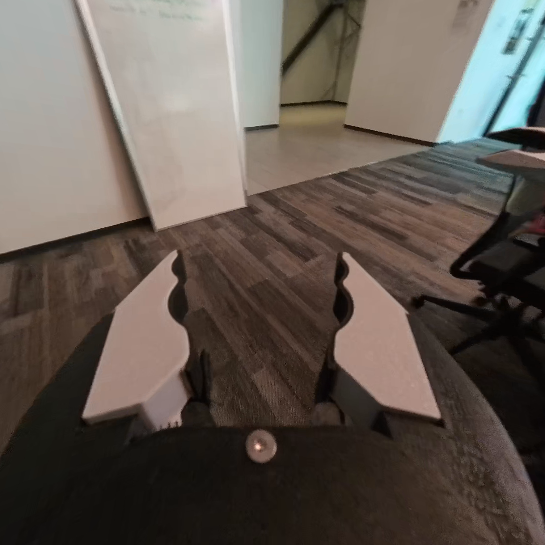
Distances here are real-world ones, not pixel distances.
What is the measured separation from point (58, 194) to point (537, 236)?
2472 millimetres

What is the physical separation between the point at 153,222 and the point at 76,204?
51.2 cm

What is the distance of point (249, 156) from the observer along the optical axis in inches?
145.45

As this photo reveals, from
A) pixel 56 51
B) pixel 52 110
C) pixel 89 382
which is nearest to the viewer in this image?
pixel 89 382

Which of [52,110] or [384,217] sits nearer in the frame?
[52,110]

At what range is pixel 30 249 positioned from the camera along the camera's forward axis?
1721mm

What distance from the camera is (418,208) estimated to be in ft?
8.124

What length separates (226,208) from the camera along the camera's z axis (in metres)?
2.301

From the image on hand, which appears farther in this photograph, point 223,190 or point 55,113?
point 223,190

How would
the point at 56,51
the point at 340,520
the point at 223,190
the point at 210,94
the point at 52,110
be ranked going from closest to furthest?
the point at 340,520 < the point at 56,51 < the point at 52,110 < the point at 210,94 < the point at 223,190

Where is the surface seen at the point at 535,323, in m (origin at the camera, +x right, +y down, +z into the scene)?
(0.969, 0.189, 0.952)

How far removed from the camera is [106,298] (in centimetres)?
143.1

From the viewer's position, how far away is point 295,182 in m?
2.943

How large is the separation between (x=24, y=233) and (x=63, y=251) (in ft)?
0.773

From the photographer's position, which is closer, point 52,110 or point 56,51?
point 56,51

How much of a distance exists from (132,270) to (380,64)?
5.409 meters

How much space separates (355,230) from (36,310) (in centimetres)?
222.8

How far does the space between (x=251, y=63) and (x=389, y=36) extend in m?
2.315

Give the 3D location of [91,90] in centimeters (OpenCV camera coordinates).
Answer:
(-110.7, -110.3, 149.8)

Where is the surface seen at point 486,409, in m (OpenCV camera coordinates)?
(0.052, 0.034, 0.062)

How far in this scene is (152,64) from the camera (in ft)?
5.137

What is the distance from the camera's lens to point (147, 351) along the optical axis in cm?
7.2

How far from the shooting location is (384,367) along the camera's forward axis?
0.071 meters
